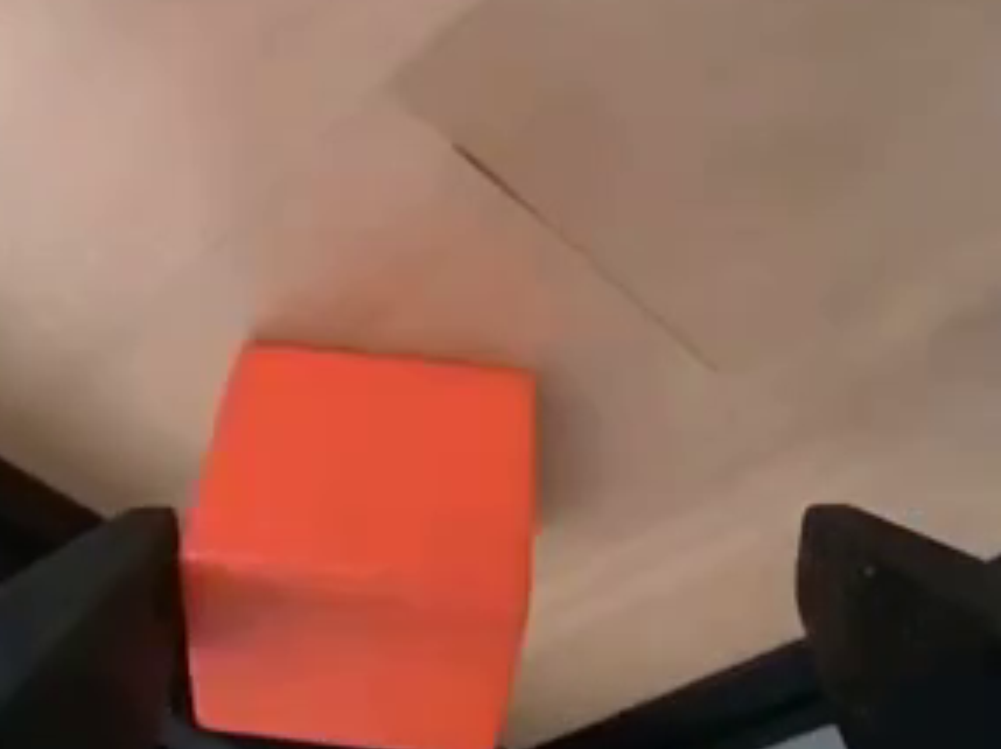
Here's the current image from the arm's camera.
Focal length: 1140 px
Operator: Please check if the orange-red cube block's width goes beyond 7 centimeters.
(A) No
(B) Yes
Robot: A
